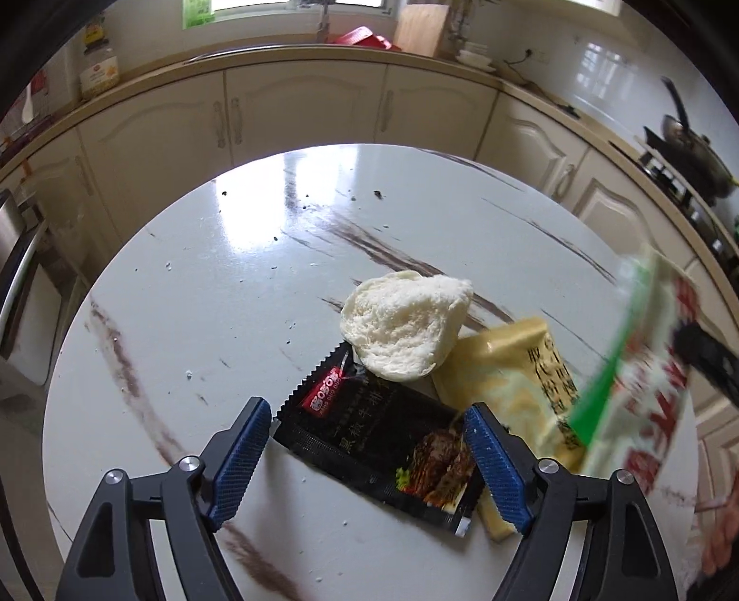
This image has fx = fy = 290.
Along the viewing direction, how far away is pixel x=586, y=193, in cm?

68.3 cm

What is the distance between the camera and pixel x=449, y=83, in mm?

786 mm

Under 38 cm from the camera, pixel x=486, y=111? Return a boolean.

false

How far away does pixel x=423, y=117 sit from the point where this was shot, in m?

0.876 m

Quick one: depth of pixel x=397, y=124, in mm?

872 mm

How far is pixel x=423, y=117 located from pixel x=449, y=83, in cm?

15.9 cm

